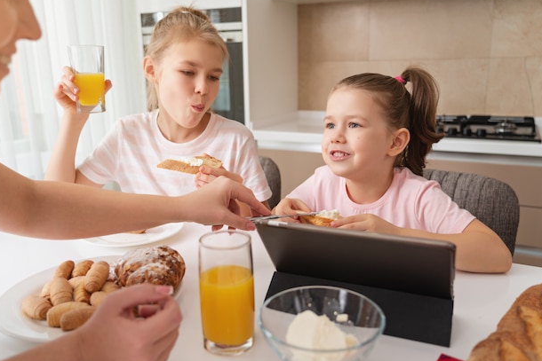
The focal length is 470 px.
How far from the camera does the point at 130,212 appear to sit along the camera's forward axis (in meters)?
1.05

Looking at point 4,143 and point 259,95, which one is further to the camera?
point 259,95

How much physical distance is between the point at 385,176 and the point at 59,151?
1.13 meters

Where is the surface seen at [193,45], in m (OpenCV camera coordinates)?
(-0.29, -0.50, 1.74)

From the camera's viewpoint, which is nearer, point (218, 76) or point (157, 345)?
point (157, 345)

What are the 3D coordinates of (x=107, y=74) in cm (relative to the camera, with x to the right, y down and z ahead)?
(-101, -65, 292)

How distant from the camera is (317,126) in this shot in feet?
10.0

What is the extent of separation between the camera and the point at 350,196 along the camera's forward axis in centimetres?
154

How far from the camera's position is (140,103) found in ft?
10.3

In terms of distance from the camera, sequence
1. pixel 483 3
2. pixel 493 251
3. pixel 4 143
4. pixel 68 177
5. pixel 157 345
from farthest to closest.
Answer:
pixel 483 3, pixel 4 143, pixel 68 177, pixel 493 251, pixel 157 345

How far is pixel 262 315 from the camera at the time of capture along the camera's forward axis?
71 cm

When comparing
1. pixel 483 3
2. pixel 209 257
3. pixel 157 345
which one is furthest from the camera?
pixel 483 3

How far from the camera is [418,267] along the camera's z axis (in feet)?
2.55

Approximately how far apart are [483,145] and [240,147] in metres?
1.20

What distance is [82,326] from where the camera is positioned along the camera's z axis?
0.66 meters

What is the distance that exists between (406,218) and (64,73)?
1193 mm

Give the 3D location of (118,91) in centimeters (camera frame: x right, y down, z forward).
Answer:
(-96, -56, 298)

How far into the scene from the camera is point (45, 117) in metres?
2.48

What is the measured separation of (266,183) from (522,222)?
1.37 m

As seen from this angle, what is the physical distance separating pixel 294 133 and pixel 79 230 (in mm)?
1782

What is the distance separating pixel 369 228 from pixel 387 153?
458 mm

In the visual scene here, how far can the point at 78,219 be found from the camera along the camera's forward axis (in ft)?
3.37

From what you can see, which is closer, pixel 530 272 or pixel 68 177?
pixel 530 272
